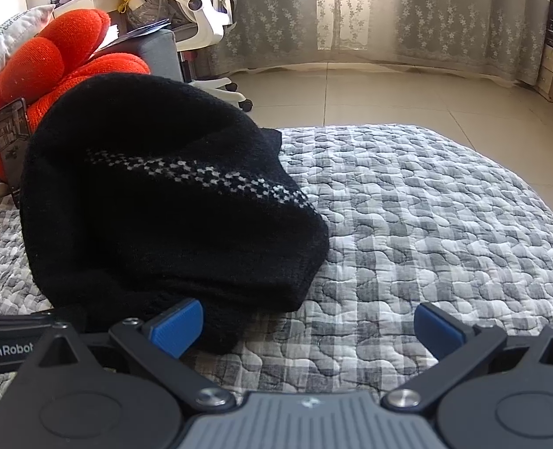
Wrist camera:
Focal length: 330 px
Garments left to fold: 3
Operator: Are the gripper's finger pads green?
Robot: No, the gripper's finger pads are blue.
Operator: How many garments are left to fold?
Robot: 3 garments
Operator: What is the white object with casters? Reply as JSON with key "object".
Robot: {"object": "office chair"}
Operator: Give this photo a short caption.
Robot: Gripper facing folded black knitwear on a bed
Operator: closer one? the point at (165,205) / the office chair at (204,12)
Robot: the point at (165,205)
